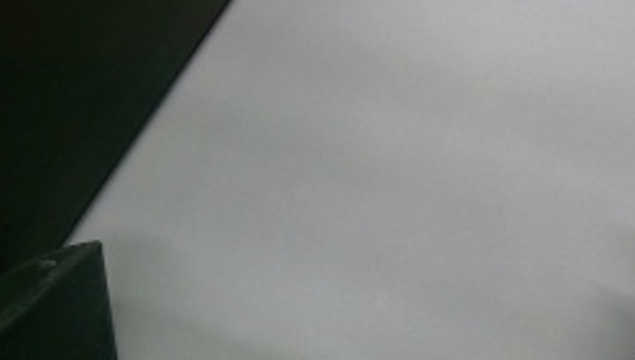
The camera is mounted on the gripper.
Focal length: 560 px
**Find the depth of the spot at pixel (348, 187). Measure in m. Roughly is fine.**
It's about 0.11 meters away.

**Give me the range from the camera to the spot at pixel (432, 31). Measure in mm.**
Depth: 133 millimeters.

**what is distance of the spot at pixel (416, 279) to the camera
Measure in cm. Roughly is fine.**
That's 10 centimeters.

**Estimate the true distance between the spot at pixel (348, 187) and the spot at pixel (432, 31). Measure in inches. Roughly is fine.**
About 2 inches, straight-line.

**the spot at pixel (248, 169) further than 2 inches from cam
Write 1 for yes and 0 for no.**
1

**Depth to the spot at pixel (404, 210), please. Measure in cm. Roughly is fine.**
Roughly 11 centimeters.

